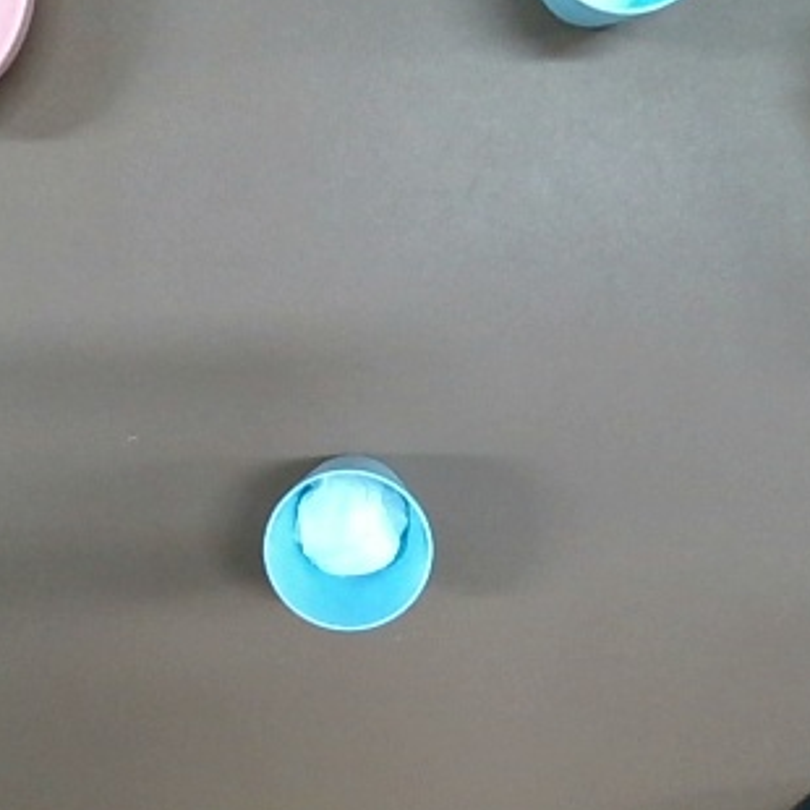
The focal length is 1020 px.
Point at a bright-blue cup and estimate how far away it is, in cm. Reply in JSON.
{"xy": [348, 604], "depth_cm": 50.4}
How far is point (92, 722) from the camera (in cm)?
56.5
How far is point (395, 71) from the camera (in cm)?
47.5
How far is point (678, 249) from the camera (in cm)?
49.7
